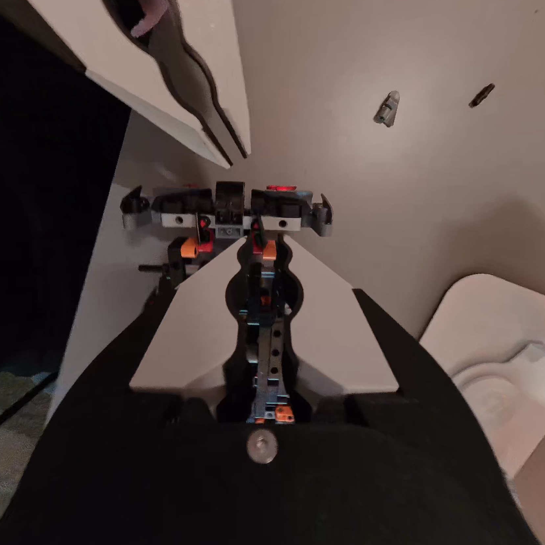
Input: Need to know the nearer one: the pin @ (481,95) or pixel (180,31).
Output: pixel (180,31)
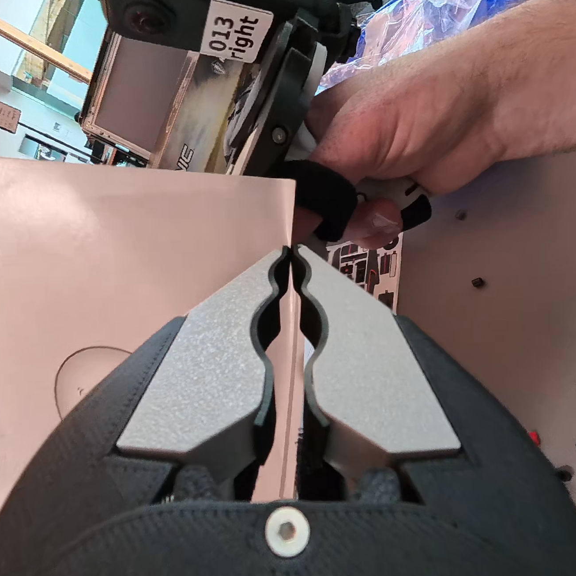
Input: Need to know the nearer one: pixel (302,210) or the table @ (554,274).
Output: pixel (302,210)
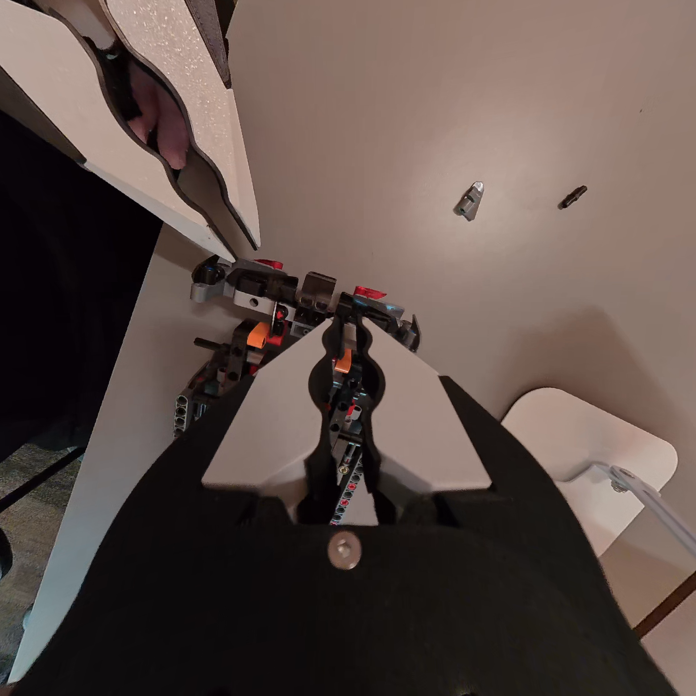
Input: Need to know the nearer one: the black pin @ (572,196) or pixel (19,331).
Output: the black pin @ (572,196)
